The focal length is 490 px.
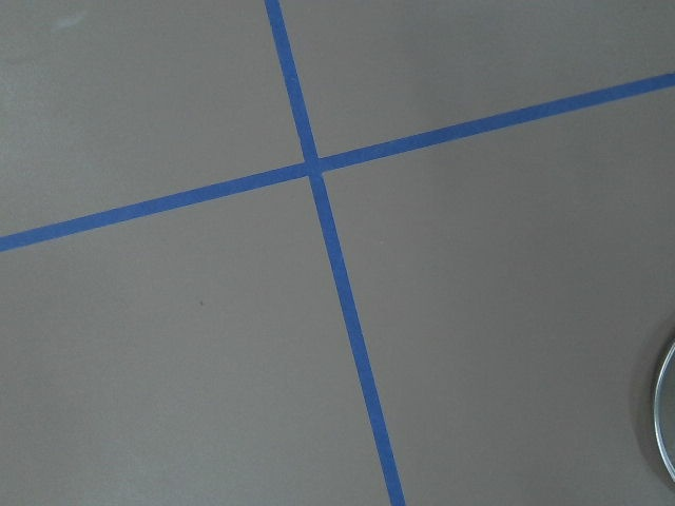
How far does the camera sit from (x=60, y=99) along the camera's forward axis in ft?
1.134

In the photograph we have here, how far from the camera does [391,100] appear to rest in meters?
0.350

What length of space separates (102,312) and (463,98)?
0.298m

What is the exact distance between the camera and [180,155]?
0.347 metres

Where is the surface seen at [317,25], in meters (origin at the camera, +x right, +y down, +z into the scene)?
(-0.014, -0.164, 0.350)

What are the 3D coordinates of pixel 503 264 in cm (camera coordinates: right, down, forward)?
(11.9, 0.6, 35.1)

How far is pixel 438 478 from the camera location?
0.349 m

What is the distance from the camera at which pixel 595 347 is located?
352mm

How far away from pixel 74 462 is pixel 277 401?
15.0 centimetres

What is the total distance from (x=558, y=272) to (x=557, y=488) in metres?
0.155

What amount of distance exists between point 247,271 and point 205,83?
0.449ft

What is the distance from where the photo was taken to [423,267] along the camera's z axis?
13.78 inches

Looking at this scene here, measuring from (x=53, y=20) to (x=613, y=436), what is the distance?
19.67 inches

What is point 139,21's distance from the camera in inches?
13.66

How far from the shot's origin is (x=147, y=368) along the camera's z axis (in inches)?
13.61

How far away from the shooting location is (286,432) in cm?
34.7

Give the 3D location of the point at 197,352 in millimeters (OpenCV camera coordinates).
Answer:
(-99, 69, 347)

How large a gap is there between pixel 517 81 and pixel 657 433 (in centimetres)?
26.9
